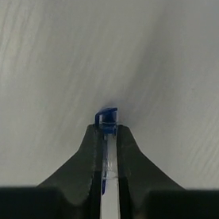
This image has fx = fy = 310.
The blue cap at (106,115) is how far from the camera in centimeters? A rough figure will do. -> 15 cm
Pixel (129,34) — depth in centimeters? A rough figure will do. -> 14 cm
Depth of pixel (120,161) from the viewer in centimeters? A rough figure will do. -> 10 cm
